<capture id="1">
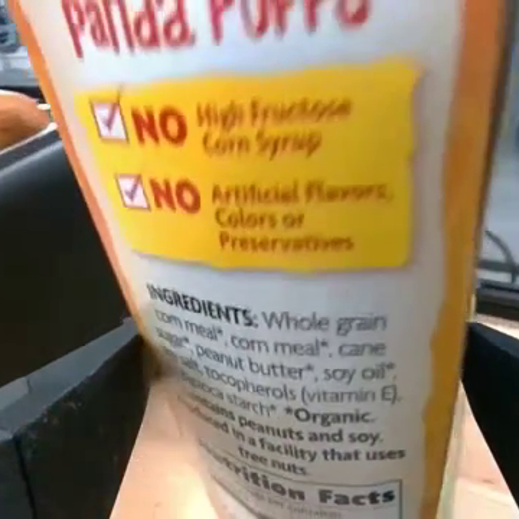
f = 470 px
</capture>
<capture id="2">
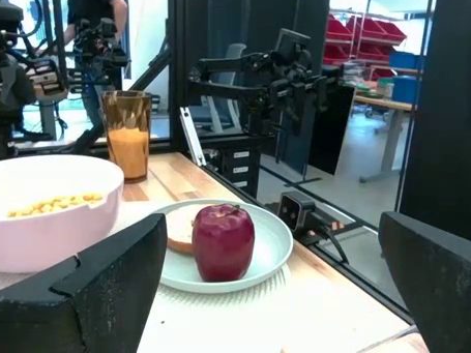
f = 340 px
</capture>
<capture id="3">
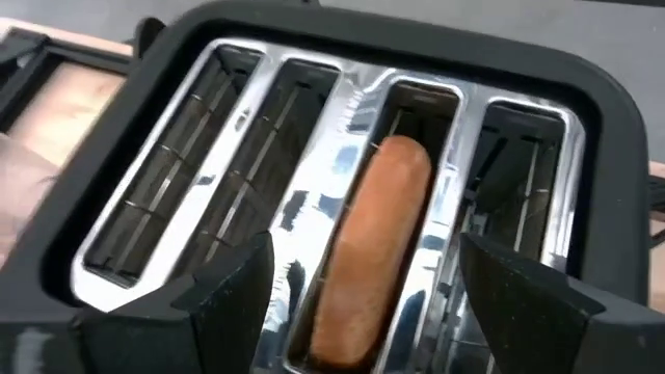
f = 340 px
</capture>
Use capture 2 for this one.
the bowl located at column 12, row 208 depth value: 42 centimetres
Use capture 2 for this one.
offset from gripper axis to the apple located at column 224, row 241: Left: 3 centimetres, then down: 12 centimetres
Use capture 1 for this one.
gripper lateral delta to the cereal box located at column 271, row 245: Left: 1 centimetre
